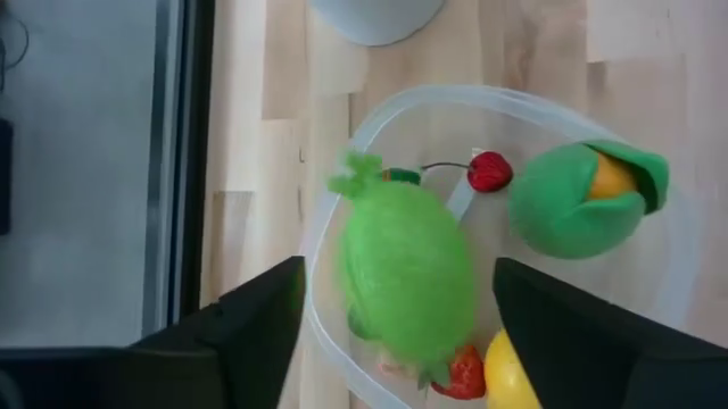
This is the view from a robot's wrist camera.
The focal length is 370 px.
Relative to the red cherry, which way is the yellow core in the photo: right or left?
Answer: right
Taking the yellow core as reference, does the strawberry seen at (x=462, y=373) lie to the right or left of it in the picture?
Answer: left
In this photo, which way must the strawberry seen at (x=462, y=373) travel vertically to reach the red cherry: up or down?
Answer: up
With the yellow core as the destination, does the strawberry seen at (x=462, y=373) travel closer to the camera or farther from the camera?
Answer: closer
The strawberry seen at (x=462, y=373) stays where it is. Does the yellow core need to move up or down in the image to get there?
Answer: down
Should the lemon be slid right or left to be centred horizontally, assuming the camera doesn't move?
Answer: left
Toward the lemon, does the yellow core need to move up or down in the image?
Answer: down
